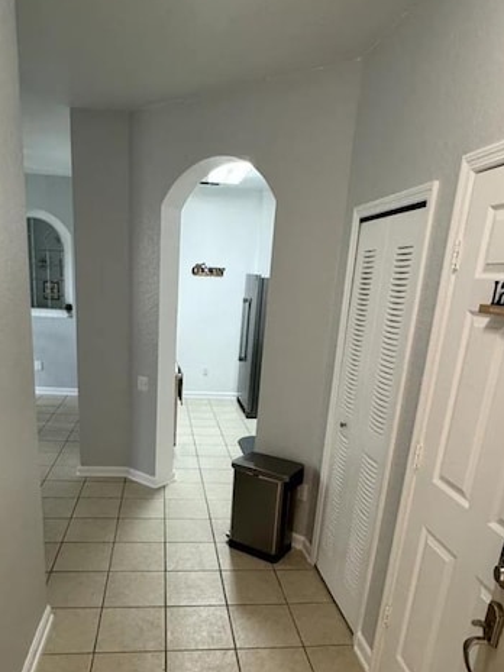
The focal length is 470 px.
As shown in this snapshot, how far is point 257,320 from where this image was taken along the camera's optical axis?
549 cm

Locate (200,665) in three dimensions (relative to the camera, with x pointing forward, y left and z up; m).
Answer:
(1.82, 0.22, -1.46)

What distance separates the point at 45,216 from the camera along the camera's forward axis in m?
6.21

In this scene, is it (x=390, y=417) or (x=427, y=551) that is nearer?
(x=427, y=551)

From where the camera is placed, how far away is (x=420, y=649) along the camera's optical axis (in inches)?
61.9

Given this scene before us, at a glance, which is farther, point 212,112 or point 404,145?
point 212,112

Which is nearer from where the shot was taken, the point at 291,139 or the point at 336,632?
the point at 336,632

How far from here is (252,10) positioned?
2.21 meters

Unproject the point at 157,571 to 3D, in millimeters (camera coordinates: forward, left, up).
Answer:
(2488, 550, -1377)

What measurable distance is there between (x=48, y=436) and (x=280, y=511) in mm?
2913

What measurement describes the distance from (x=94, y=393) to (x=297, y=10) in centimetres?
265

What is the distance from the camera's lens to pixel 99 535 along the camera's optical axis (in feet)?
9.31

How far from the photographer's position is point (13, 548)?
4.97ft

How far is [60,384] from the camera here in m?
6.18

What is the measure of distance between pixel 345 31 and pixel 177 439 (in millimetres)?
3568

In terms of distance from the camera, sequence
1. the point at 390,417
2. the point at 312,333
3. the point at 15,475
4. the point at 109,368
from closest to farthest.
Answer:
the point at 15,475 → the point at 390,417 → the point at 312,333 → the point at 109,368

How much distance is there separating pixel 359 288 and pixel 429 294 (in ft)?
2.12

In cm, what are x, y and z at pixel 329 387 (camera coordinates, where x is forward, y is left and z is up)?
(269, -42, -32)

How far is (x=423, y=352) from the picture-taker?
1.85m

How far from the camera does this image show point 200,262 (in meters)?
6.20

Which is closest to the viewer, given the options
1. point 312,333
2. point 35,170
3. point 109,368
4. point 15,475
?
point 15,475

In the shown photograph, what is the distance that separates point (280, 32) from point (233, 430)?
12.1 ft

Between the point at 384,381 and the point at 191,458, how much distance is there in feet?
8.83
